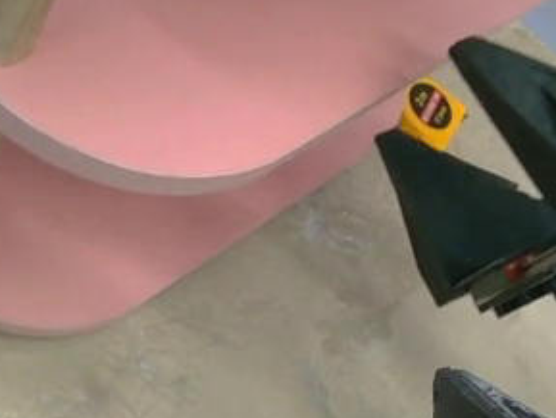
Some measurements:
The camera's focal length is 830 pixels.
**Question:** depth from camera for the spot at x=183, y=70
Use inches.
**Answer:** approx. 12.2 in

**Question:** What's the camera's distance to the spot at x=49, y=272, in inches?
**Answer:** approx. 16.8 in

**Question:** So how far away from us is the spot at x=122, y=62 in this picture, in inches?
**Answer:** approx. 11.7 in

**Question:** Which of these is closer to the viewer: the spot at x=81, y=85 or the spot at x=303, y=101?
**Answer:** the spot at x=81, y=85

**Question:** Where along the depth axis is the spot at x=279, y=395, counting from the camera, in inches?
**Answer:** approx. 19.5 in

